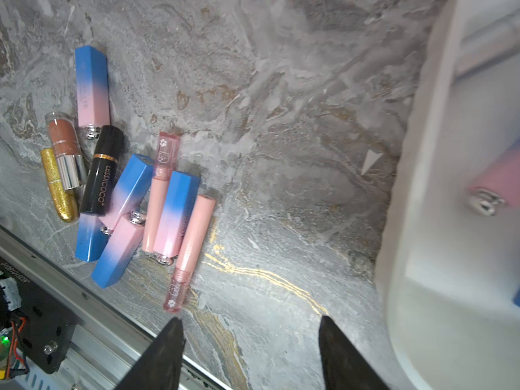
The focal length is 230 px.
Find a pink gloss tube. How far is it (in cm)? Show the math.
Position in the image: (203, 209)
Opposite edges: (171, 312), (207, 196)
Apparent size = √((207 - 171)² + (312 - 196)²) = 121 px
True size ≈ 10.3 cm
Depth = focal length · true size / apparent size = 230 · 10.3 / 121 = 19.6 cm
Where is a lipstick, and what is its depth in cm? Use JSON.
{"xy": [169, 140], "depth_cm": 20.2}
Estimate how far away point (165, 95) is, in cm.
21.5
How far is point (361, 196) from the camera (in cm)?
17.4
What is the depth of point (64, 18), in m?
0.24
